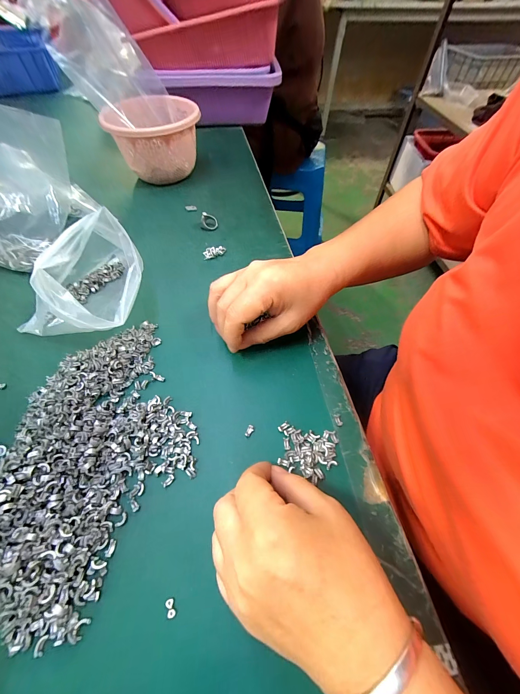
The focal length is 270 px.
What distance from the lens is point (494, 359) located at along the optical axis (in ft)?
0.526

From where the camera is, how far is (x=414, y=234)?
10.79 inches

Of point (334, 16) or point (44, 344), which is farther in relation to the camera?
point (334, 16)

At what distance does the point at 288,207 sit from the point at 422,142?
2.054 ft

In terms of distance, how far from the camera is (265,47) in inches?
20.98

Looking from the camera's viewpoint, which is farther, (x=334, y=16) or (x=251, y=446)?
(x=334, y=16)

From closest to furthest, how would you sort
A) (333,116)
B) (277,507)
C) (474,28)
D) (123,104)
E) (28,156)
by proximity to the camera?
(277,507), (28,156), (123,104), (474,28), (333,116)

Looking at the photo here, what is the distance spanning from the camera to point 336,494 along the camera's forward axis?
0.207 meters

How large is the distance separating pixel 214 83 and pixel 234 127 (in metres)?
0.095

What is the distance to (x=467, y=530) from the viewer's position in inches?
5.92

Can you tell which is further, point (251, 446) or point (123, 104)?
point (123, 104)

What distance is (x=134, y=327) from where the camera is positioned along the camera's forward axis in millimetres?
293

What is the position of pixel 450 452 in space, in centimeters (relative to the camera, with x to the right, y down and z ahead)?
(11.7, 6.5, 16.7)

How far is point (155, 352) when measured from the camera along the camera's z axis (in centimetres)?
27.9

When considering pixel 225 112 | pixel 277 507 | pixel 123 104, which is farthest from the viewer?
pixel 225 112

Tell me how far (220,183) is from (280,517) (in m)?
0.508

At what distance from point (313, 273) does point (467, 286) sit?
11.2 cm

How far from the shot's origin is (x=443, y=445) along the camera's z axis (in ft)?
0.565

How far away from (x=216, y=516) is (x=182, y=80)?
69.2cm

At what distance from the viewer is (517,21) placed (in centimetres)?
147.0

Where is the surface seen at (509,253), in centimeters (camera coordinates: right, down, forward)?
(14.3, -5.3, 15.5)

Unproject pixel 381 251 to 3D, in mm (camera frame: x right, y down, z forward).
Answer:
(121, -96, 271)

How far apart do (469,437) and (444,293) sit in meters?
0.097
